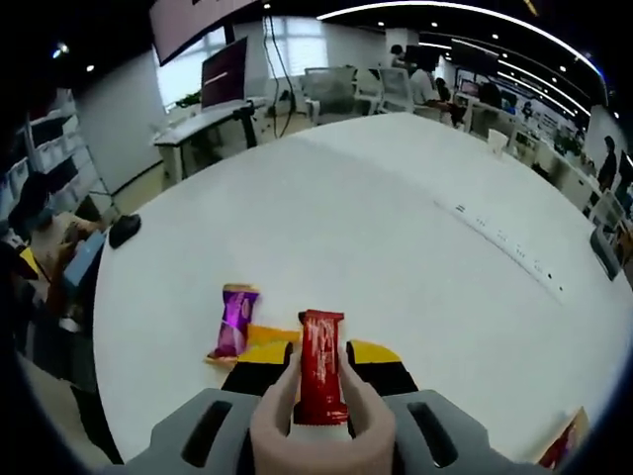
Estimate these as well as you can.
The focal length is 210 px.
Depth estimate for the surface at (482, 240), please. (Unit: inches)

It's about 9.0 in away.

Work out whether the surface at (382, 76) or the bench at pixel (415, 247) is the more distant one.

The surface at (382, 76) is further away.

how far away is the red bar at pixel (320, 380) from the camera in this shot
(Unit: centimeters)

11.7 cm, roughly.

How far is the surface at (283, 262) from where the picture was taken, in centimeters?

That's 23.1 cm.

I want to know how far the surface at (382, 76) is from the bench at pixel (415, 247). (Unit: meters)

I'd say 2.190 m.

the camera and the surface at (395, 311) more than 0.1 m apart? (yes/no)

Yes.

